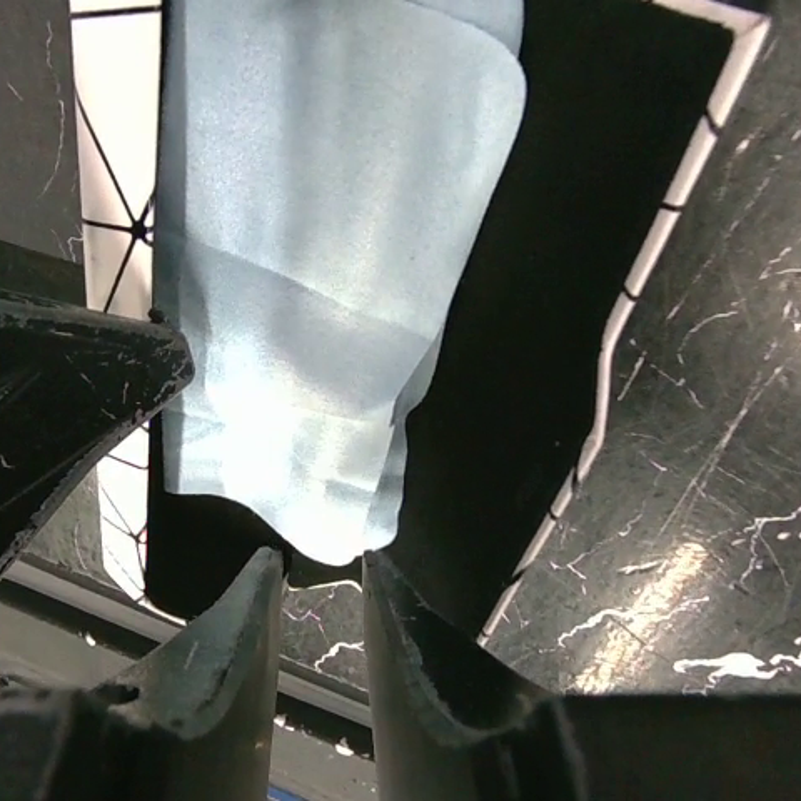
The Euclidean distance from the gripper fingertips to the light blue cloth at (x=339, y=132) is 7.6 cm.
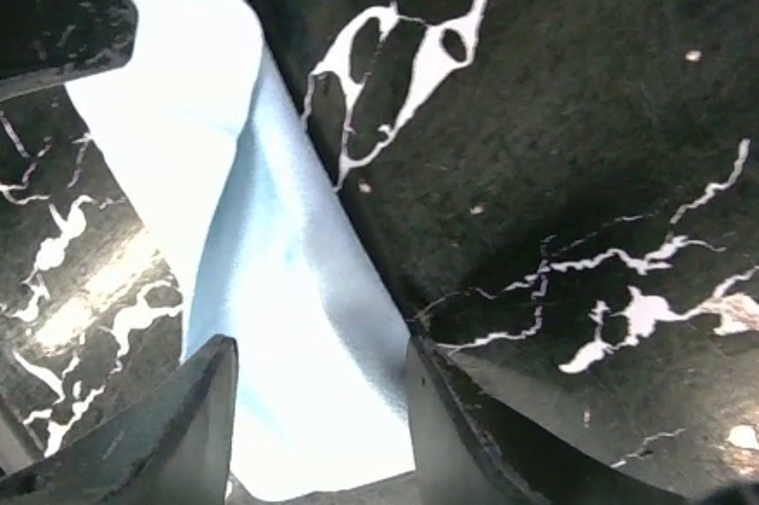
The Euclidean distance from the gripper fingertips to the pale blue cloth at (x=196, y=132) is 4.7 cm.
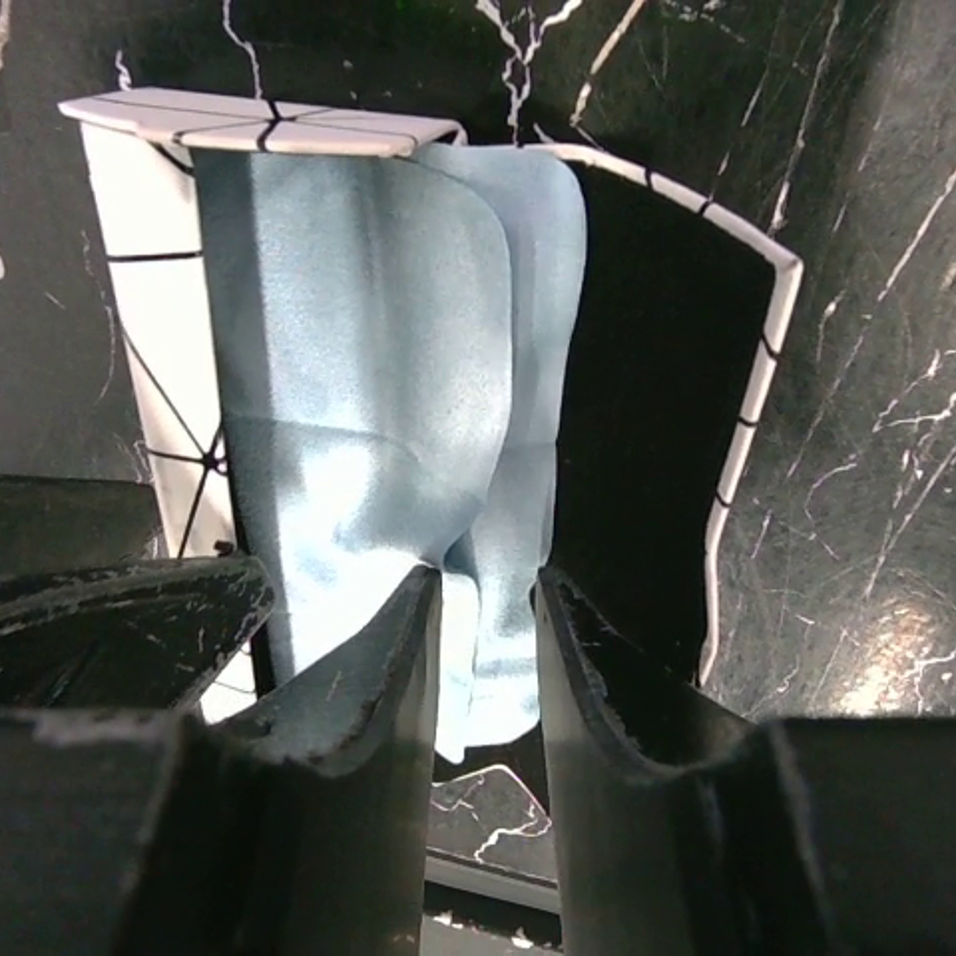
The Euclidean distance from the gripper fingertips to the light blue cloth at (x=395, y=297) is 5.7 cm.
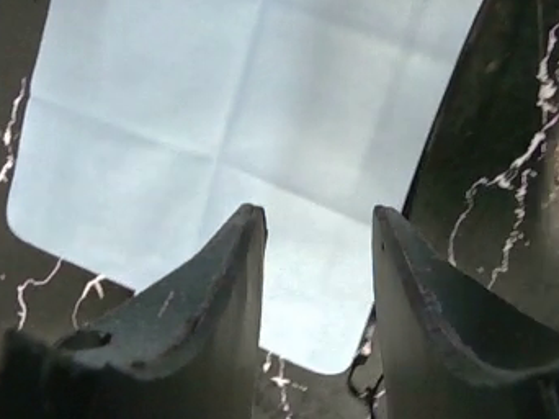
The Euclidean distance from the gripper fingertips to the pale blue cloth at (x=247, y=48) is 6.9 cm.
